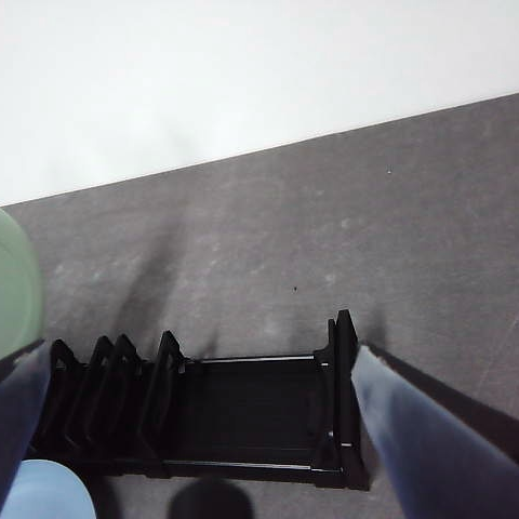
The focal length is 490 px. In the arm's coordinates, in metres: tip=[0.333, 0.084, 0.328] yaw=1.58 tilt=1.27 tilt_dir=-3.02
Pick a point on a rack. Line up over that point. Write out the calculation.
Rack: at (239, 417)
Where the gripper would land: below the image
Gap right in the image ≈ -0.063 m
Gap up in the image ≈ 0.172 m
Image right, in the arm's axes = (cos(yaw), sin(yaw)) = (cos(1.58), sin(1.58)) = (-0.009, 1.000)
Image up, in the arm's axes = (-sin(yaw), cos(yaw)) = (-1.000, -0.009)
Move = gap right · image right + gap up · image up = -0.063 · (-0.009, 1.000) + 0.172 · (-1.000, -0.009) = (-0.171, -0.065) m
Goal = tip + move = (0.333, 0.084) + (-0.171, -0.065) = (0.162, 0.019) m
Distance to move = √((-0.171)² + (-0.065)²) = 0.183 m
Lined up already (within 0.02 m)? 0.183 ≥ 0.02, so no
